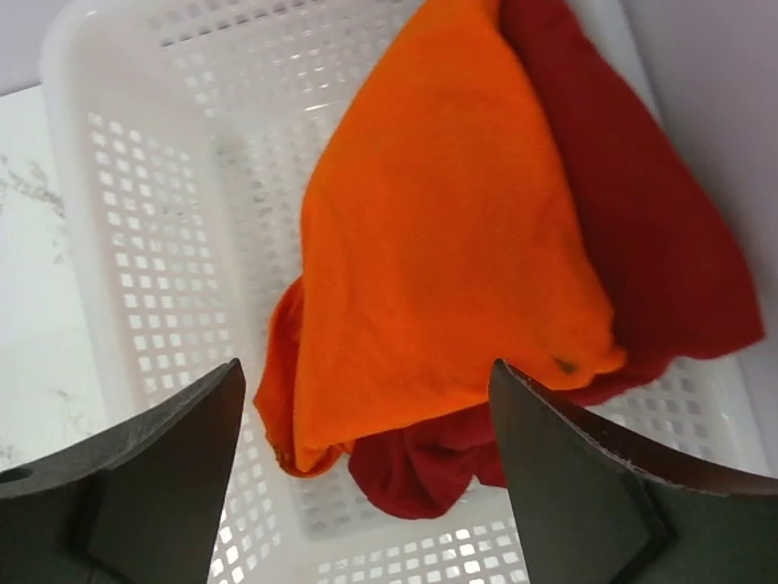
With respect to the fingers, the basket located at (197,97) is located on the left.
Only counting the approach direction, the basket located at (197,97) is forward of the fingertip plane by 218 millimeters.
